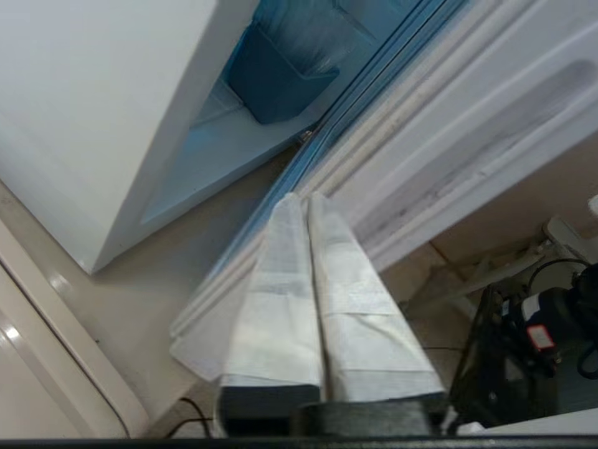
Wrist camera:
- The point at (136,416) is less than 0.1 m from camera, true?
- No
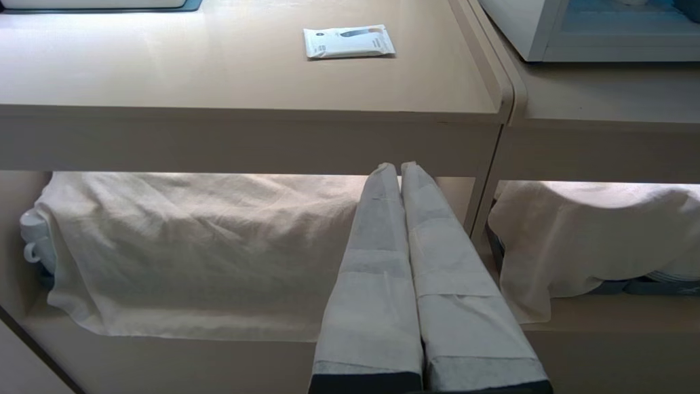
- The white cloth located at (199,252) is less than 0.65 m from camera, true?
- No
